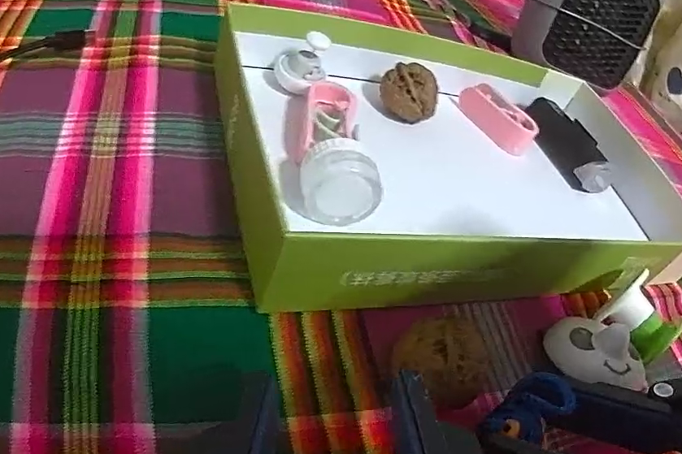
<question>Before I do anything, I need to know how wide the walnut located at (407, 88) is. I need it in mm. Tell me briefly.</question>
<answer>The walnut located at (407, 88) is approximately 28 mm in width.</answer>
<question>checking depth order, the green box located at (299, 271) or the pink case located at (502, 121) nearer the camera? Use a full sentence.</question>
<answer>Out of the green box located at (299, 271) and the pink case located at (502, 121), closest to the camera is the green box.</answer>
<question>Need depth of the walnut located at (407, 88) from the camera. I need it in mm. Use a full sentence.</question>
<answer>From the look of it, the walnut located at (407, 88) is 228 mm from the camera.</answer>
